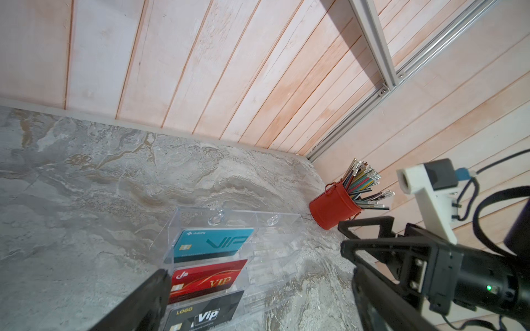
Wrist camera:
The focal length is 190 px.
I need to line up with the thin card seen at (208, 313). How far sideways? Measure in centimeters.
left 5.4
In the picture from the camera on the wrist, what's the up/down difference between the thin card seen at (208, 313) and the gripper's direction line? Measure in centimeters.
down 13.3
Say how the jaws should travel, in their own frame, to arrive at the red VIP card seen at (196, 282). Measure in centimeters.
left 6.5, down 9.6, forward 6.4
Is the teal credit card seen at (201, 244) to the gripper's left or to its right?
left
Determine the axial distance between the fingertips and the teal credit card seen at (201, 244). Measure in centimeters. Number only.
8.1
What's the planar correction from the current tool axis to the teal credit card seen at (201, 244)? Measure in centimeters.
left 5.9, down 6.4
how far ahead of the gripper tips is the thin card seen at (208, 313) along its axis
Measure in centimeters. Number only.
5.5
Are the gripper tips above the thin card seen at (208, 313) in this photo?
yes
